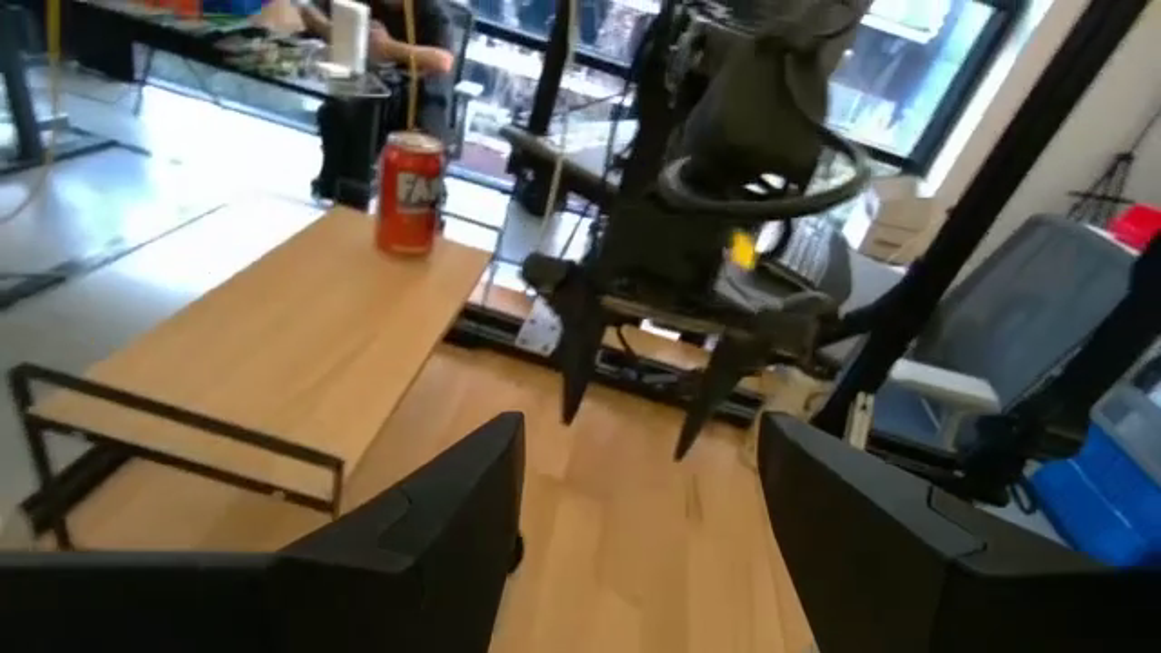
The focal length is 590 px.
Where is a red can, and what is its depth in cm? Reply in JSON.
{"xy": [409, 200], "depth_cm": 59.5}
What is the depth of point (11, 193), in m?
2.194
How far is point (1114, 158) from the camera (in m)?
2.925
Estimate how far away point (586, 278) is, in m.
0.366
